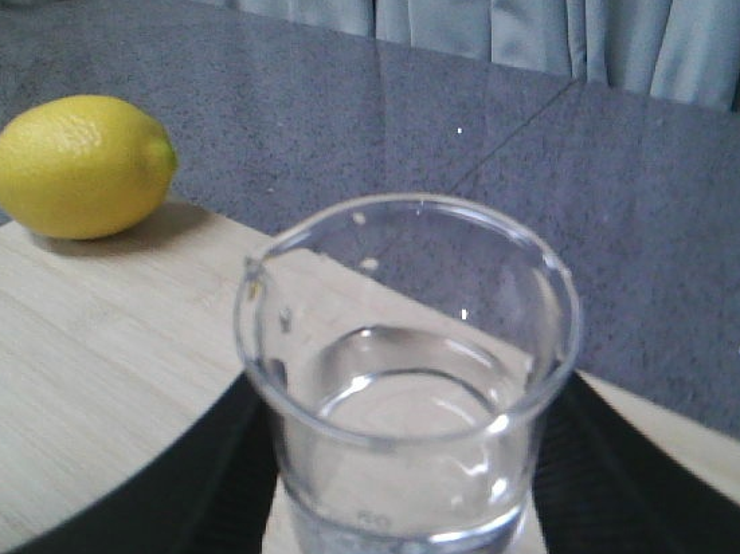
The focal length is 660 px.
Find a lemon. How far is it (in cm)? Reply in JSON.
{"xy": [81, 164], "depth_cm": 28.4}
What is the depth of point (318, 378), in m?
0.12
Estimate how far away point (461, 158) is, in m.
0.45
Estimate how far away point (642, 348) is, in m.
0.29
